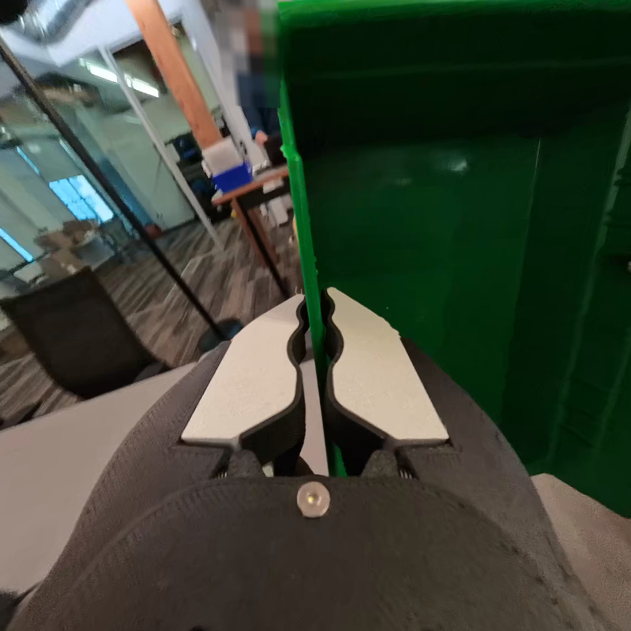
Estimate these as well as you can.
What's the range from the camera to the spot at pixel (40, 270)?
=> 462.0 cm
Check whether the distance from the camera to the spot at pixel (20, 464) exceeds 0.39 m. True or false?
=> True
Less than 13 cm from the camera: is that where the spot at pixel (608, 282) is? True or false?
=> False
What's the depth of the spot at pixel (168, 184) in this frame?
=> 456.5 cm
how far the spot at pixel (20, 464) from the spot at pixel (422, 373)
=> 109.7 cm
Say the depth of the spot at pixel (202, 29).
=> 278.9 cm
